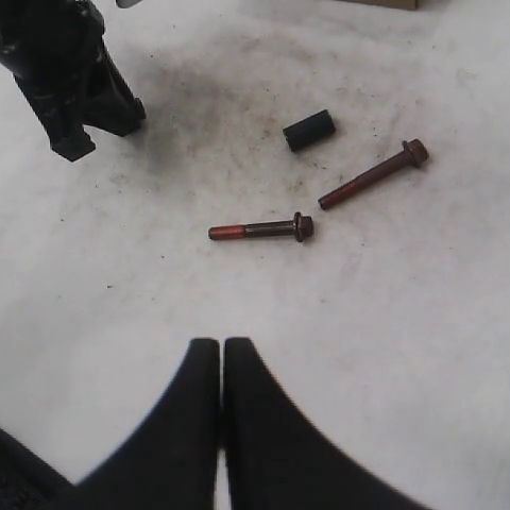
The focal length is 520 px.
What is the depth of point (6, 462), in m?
0.363
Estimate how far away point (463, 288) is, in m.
0.307
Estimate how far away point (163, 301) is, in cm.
36.9
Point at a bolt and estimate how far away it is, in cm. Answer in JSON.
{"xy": [414, 154], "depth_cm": 33.0}
